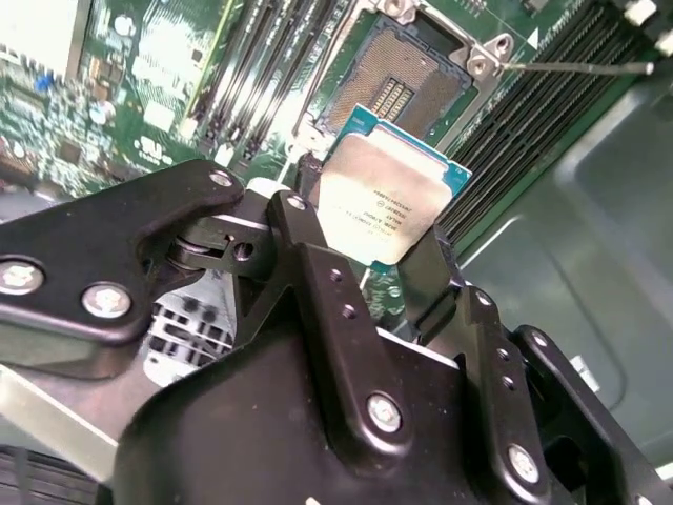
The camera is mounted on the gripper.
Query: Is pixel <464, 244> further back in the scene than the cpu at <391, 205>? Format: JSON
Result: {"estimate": true}
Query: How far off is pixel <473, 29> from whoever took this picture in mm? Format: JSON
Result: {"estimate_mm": 181}
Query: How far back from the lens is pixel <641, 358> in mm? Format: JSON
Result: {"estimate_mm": 138}
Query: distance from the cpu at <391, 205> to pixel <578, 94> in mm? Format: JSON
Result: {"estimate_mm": 122}
